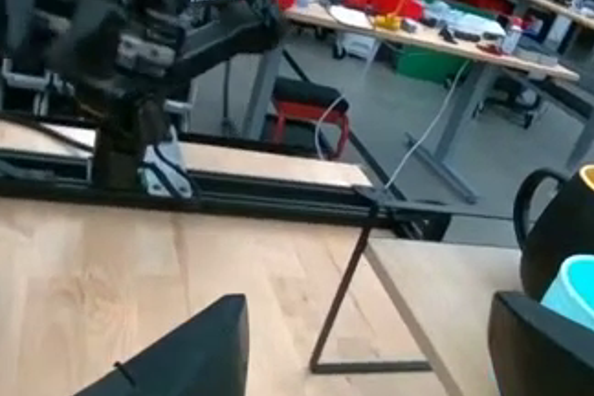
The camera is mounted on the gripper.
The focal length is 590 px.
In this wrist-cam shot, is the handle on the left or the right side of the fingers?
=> Right.
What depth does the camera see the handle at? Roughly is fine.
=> About 19 inches.
